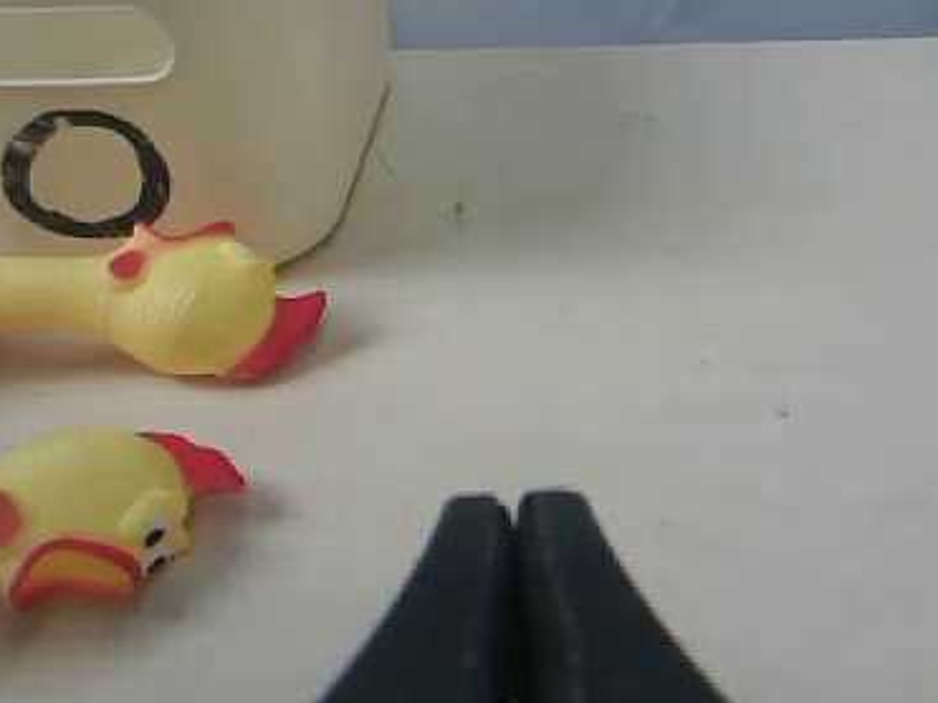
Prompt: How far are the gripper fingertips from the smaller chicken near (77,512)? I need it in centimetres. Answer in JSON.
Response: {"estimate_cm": 25.4}

